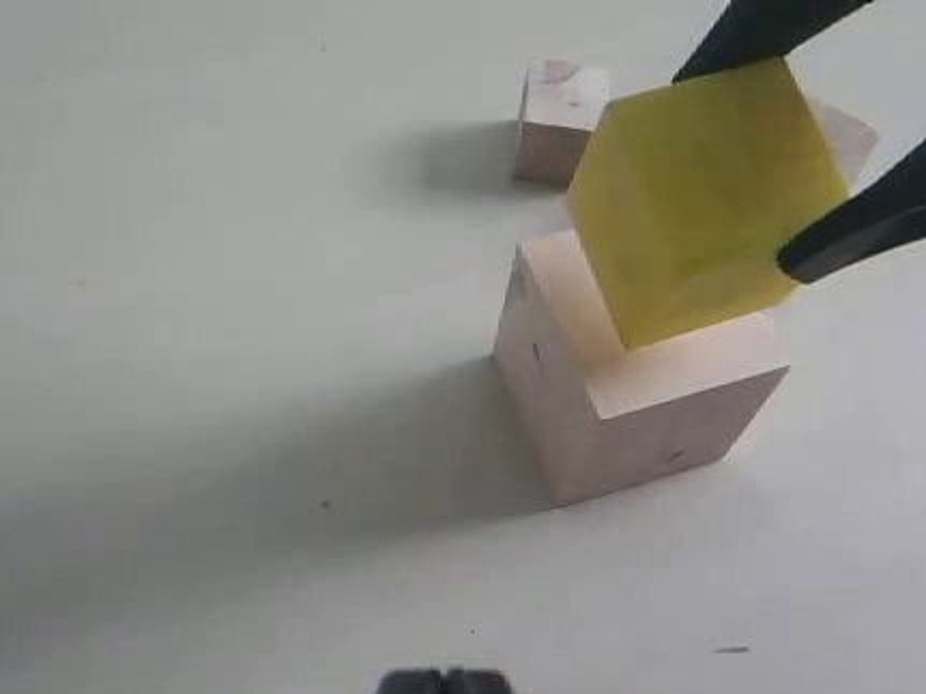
how wide the yellow cube near (707,170) is? A rough figure will do. Say it as you would aloud. Three inches
Measure the straight-line distance from the yellow cube near (707,170) to the medium wooden cube near (563,95). A rough figure will do. Say it as you would aloud. Eight inches
farther from camera: the yellow cube near (707,170) or the medium wooden cube near (563,95)? The medium wooden cube
